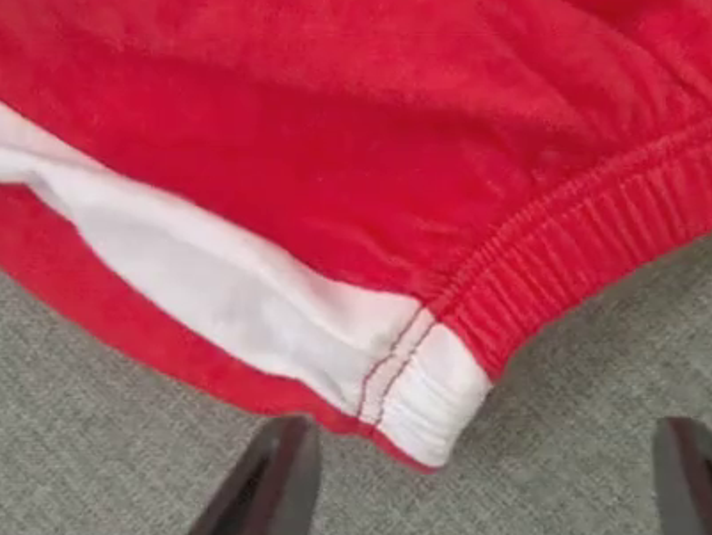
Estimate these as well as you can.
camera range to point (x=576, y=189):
13.7 cm
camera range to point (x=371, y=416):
14.4 cm
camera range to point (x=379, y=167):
14.8 cm
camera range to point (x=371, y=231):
14.9 cm
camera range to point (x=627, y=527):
15.5 cm
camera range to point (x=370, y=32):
14.1 cm
